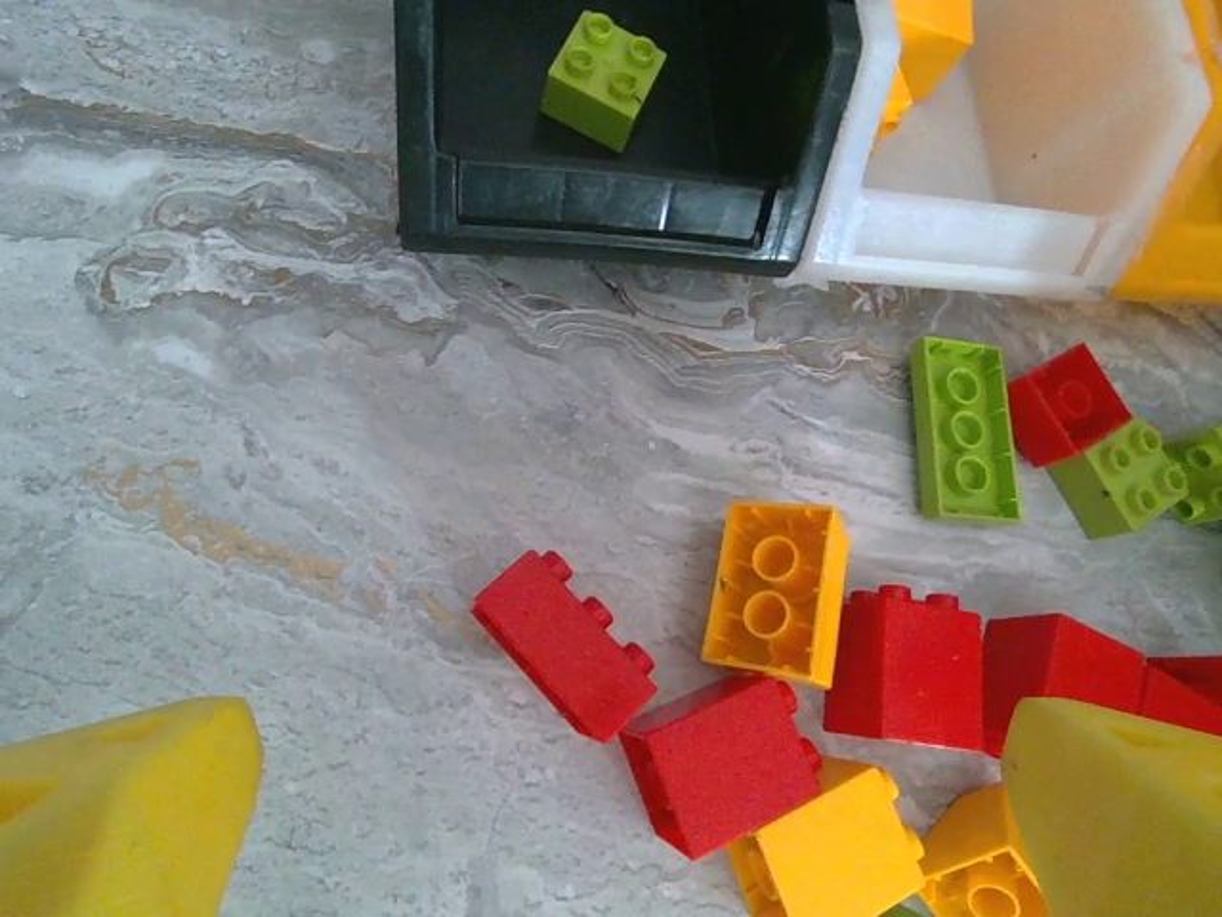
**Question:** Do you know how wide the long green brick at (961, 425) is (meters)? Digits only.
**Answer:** 0.035

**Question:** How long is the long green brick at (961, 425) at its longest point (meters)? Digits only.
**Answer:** 0.064

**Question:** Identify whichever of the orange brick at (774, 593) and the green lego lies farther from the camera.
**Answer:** green lego

